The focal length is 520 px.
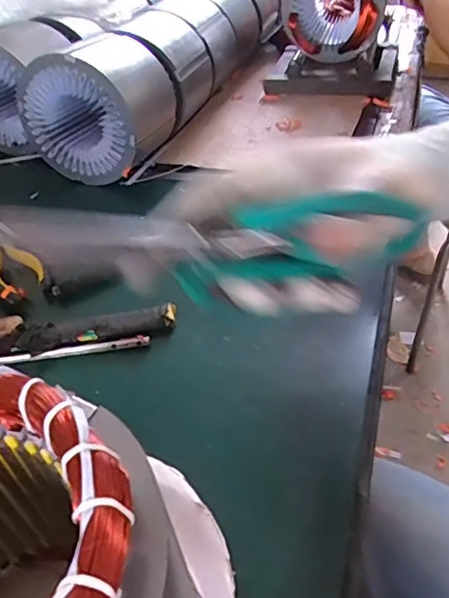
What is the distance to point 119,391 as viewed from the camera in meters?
0.415

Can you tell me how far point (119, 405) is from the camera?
406mm

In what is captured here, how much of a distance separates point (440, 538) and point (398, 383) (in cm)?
80.0

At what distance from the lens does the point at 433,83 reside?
1.061 meters

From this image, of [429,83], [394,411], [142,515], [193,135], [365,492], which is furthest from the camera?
[394,411]

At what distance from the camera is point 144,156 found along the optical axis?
2.289 ft

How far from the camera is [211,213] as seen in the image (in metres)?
0.228

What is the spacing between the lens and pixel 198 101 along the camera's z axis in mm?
761

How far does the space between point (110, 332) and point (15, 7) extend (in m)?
0.577

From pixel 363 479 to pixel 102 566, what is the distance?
9.15 inches

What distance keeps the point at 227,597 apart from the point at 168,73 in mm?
566

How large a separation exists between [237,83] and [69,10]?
0.294 metres

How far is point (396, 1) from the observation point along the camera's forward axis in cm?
104.2

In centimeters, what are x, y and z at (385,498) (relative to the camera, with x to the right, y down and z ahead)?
(17.7, 21.5, 59.2)

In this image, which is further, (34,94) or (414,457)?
(414,457)

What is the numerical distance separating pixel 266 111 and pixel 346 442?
59.3cm

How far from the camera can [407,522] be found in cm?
56.0

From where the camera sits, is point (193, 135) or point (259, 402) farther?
point (193, 135)

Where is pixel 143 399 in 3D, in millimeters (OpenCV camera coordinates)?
(-60, 74, 411)

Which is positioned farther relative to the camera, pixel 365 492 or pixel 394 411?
pixel 394 411

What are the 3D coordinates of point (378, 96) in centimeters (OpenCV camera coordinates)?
(23.9, -31.5, 76.6)

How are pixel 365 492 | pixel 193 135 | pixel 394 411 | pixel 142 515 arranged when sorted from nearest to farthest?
pixel 142 515, pixel 365 492, pixel 193 135, pixel 394 411

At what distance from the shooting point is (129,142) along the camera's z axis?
0.591m
